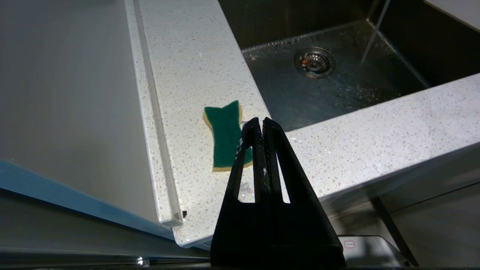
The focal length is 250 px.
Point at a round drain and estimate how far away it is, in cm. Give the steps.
Position in the image: (314, 58)
Opposite edges: (294, 62), (335, 62)
Apparent size = 335 - 294 = 41 px
True size ≈ 11.7 cm
Distance from the camera = focal length · true size / apparent size = 250 · 11.7 / 41 = 71.3 cm
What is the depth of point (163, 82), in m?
0.39
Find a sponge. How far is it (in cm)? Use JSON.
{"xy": [222, 118], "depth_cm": 35.0}
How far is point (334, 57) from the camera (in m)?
0.71
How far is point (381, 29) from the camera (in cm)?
73.7
